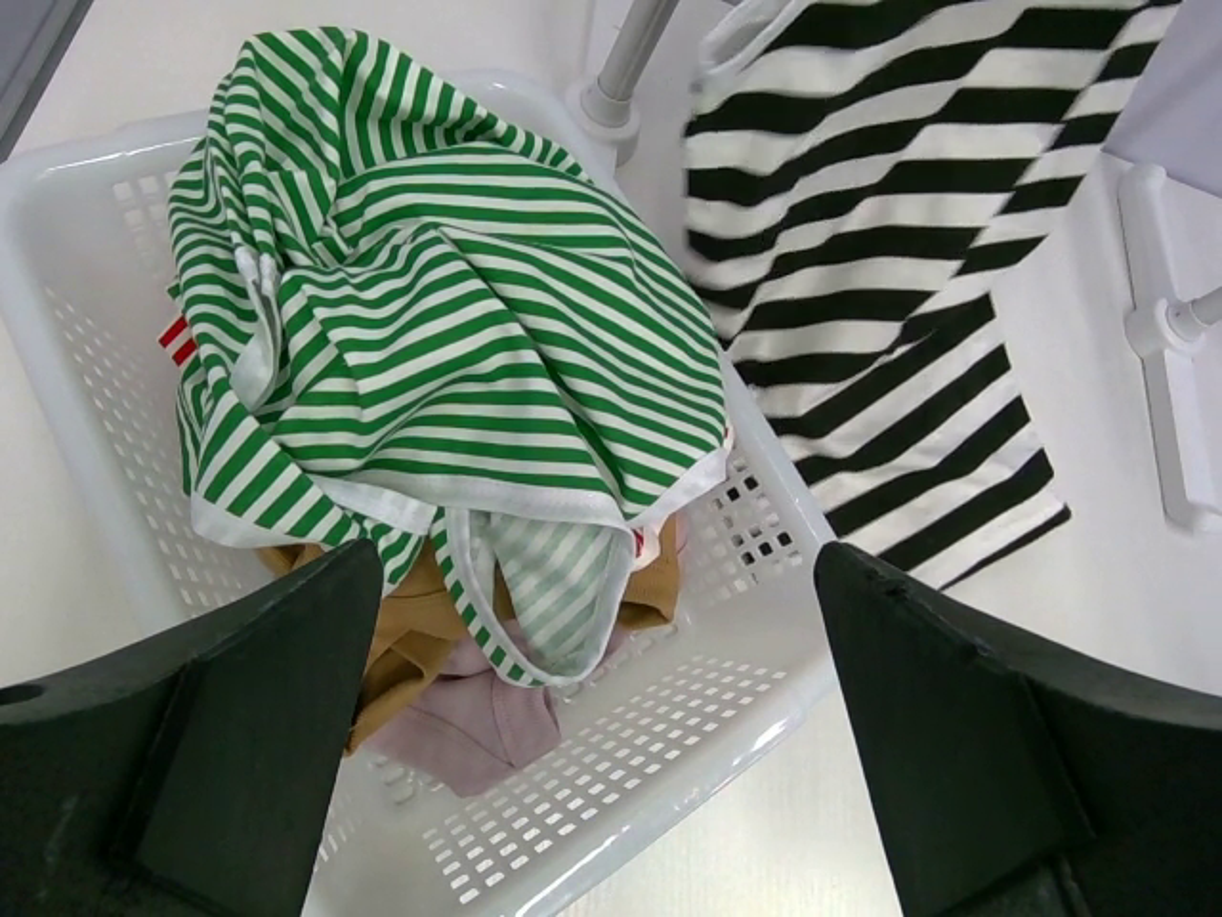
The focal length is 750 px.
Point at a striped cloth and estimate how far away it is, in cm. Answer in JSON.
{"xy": [455, 352], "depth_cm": 25.6}
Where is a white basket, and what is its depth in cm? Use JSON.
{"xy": [701, 696], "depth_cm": 34.3}
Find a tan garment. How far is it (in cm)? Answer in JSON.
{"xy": [417, 629], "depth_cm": 30.8}
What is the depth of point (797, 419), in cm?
48.9
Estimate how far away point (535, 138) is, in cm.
32.4
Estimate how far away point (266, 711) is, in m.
0.098
